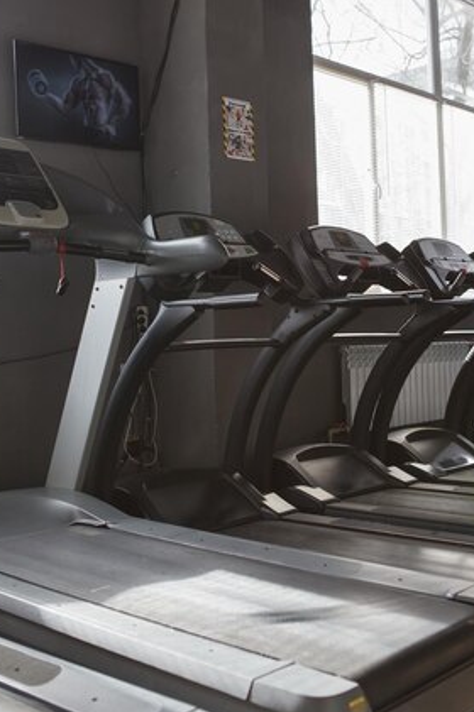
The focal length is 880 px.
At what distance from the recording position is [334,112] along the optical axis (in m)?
5.50

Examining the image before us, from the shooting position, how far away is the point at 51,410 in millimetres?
4061

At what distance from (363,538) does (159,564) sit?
999 mm

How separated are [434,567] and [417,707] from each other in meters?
1.13

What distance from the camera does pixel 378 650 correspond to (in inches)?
67.2

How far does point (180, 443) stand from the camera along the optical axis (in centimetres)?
445

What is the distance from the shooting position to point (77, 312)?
4163 millimetres

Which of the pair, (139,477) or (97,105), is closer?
(139,477)

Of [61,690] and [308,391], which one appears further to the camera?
[308,391]

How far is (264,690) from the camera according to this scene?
60.7 inches

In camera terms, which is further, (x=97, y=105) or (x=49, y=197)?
(x=97, y=105)

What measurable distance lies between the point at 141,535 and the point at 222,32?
2.76m

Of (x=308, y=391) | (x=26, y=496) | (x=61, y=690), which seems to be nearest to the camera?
(x=61, y=690)

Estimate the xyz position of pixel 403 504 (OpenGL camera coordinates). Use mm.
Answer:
(703, -626, -3687)

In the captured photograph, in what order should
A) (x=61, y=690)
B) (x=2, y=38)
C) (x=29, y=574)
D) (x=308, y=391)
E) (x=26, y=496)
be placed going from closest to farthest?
(x=61, y=690) < (x=29, y=574) < (x=26, y=496) < (x=2, y=38) < (x=308, y=391)

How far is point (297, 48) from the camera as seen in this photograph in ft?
16.8

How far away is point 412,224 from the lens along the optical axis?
6.07 meters

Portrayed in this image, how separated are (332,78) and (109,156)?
72.9 inches

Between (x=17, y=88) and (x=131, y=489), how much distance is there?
1.90 metres

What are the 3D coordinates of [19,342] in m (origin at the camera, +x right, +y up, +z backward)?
(-0.97, 0.06, -3.95)

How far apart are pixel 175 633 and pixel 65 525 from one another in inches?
43.1

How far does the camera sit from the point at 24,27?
405 centimetres

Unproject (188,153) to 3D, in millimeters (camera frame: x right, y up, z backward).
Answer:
(-240, 1015, -4357)
